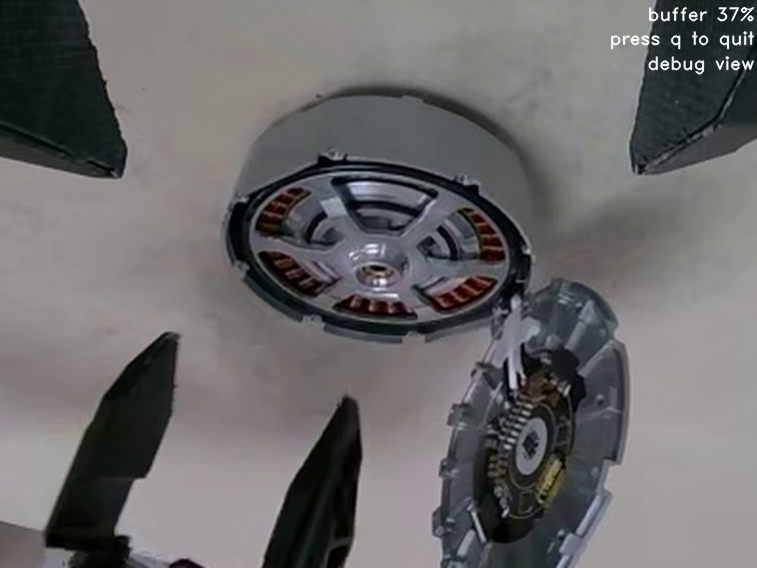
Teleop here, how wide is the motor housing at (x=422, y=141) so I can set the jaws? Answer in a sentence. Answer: A gripper closing on the motor housing at (x=422, y=141) needs an opening of about 8.5 centimetres.
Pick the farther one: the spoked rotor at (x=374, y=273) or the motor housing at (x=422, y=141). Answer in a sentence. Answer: Comparing the motor housing at (x=422, y=141) and the spoked rotor at (x=374, y=273), the more distant object is the spoked rotor.
